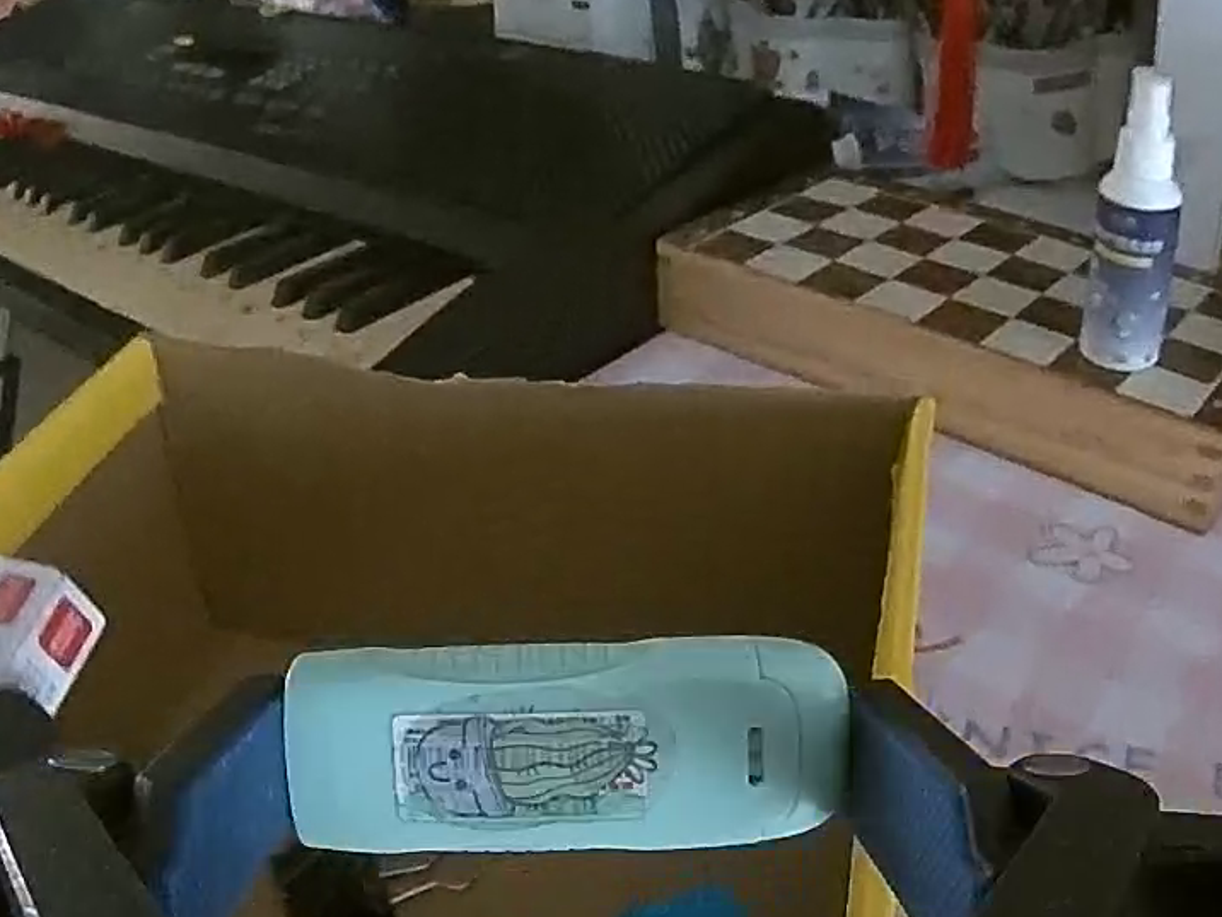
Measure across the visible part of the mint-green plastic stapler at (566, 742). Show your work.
True span: about 2.2 cm
Opposite edges: (563, 642), (571, 850)
Span in pixels = sqrt((571 - 563)^2 + (850 - 642)^2) = 208 px
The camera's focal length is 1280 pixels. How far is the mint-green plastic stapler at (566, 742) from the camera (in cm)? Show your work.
Distance from the camera = focal length * true span / span in pixels = 1280 * 2.2 / 208 = 13.5 cm
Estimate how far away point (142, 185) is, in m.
0.807
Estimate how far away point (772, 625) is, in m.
0.362
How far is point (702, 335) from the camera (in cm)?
60.1
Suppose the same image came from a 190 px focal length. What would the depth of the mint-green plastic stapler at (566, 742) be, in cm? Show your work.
Distance from the camera = focal length * true span / span in pixels = 190 * 2.2 / 208 = 2.0 cm
